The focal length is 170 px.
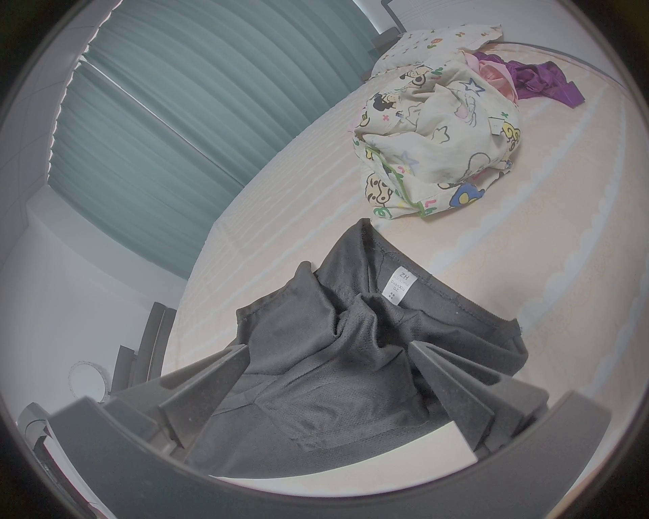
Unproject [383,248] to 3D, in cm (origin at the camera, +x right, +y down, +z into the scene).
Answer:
(6.0, -1.1, 17.1)

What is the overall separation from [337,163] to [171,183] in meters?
1.793

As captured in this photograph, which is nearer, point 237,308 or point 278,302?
point 278,302

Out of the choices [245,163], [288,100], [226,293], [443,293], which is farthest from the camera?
[245,163]

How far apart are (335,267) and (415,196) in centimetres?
10.0

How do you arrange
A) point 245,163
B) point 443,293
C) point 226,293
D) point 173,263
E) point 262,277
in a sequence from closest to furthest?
point 443,293 → point 262,277 → point 226,293 → point 245,163 → point 173,263

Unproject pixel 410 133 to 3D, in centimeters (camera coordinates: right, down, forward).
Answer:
(8.3, -12.1, 13.5)

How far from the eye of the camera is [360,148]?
0.604 feet

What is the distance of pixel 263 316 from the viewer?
21.3 centimetres

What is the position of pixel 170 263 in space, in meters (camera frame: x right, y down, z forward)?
(-2.025, 0.041, 1.840)

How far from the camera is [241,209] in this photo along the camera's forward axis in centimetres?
73.6

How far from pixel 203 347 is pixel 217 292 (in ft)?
0.477

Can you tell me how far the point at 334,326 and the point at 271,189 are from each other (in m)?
0.546

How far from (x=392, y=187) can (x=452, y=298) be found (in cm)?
11.0

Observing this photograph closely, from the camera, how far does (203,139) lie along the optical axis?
1.070m

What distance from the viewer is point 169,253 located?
5.724ft

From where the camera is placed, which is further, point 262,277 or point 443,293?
point 262,277

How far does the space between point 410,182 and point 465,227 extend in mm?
65

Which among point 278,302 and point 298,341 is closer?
point 298,341

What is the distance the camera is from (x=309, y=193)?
35.5 cm

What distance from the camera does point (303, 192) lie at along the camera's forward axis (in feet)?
1.234

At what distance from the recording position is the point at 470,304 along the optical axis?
10.1 cm

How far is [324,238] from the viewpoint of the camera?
246mm
